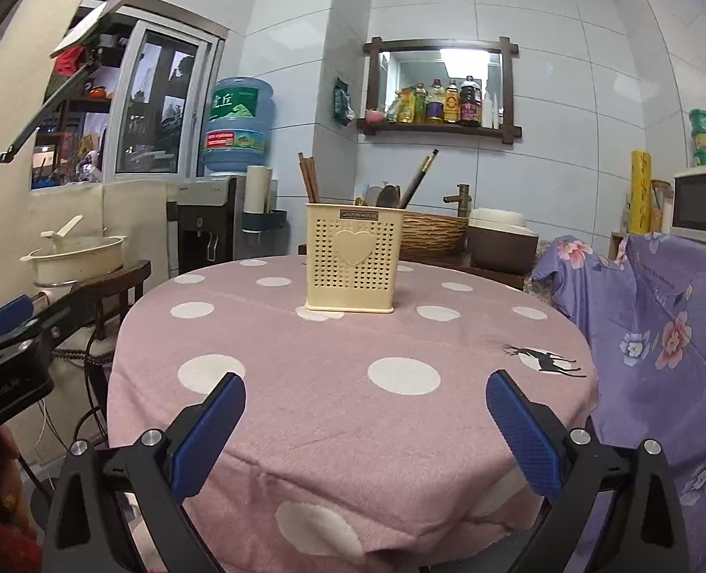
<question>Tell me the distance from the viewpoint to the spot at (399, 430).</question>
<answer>20.4 centimetres</answer>
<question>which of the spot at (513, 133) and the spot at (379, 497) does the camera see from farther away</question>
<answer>the spot at (513, 133)</answer>
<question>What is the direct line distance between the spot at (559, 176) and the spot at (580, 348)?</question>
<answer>108.9 centimetres</answer>
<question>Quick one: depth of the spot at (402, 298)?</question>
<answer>53.1 centimetres</answer>
